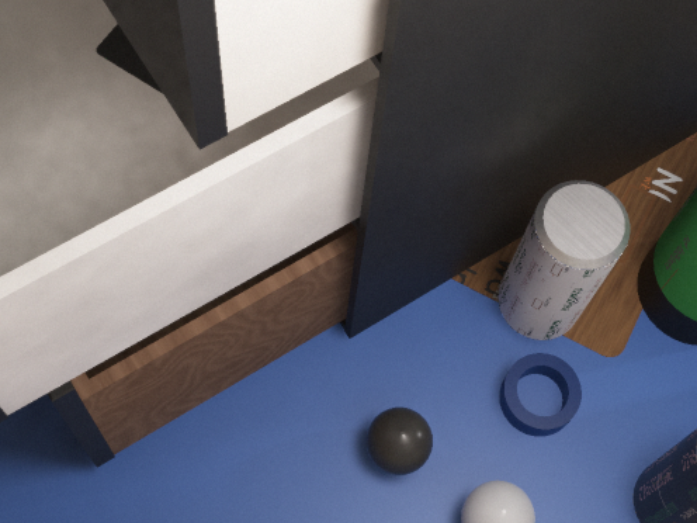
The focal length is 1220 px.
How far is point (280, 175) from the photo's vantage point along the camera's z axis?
1.690 feet

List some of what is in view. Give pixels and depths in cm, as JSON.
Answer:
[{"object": "ball", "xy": [399, 440], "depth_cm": 70.9}, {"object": "can", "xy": [562, 259], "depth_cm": 65.4}]

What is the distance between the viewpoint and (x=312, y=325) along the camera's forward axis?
0.739m

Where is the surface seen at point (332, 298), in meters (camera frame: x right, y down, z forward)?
(-0.009, 0.022, 0.715)

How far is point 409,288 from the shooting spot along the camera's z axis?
75.0 centimetres

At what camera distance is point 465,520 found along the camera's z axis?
70.5cm

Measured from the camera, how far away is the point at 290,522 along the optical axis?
2.390ft

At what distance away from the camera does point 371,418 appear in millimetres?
753

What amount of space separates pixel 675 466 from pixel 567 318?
0.117 metres

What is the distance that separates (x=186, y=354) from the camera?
0.649m

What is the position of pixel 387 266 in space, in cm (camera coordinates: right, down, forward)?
(2.2, 0.3, 68.0)

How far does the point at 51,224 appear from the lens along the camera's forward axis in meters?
0.606
